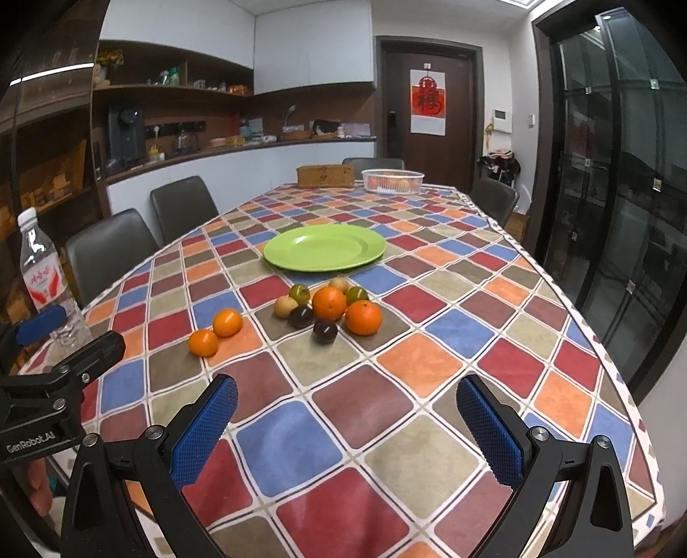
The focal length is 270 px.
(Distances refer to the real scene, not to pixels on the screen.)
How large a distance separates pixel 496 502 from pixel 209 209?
149.2cm

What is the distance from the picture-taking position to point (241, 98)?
5.988 ft

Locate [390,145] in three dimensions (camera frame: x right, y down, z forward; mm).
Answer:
(440, -1282, 2312)

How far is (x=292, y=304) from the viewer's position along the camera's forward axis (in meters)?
0.314

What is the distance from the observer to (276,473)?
0.152 meters

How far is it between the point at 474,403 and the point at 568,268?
191.1 centimetres

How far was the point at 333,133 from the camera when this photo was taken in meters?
2.062

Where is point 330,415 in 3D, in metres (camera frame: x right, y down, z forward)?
(-0.011, 0.112, 0.200)

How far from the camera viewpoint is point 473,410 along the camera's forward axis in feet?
0.281

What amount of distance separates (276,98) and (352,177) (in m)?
1.659

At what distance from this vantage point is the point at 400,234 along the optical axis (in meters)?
0.576

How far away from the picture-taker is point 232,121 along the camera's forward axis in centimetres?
207.3

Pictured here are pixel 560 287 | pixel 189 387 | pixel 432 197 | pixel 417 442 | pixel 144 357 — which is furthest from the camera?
pixel 560 287

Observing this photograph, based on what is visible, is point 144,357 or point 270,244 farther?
point 270,244

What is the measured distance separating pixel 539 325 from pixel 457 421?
0.675 ft

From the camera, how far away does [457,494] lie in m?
0.129

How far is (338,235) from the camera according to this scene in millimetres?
546

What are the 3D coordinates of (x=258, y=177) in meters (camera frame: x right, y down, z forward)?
(-0.664, -0.808, 1.933)

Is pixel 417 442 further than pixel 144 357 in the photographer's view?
No

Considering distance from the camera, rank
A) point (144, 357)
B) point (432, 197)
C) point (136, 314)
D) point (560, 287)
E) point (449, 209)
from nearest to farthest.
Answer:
point (144, 357)
point (136, 314)
point (449, 209)
point (432, 197)
point (560, 287)

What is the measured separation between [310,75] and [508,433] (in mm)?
2382

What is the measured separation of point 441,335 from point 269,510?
24.4 cm

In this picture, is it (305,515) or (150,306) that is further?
(150,306)
